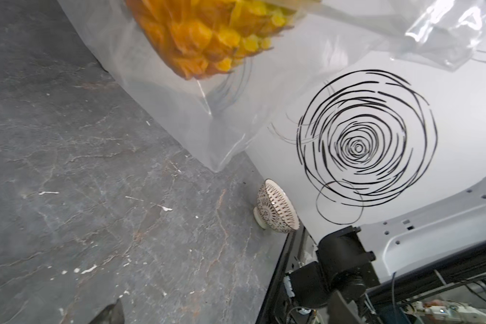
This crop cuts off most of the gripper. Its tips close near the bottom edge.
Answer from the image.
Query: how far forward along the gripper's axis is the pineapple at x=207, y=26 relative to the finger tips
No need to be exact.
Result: roughly 3 inches
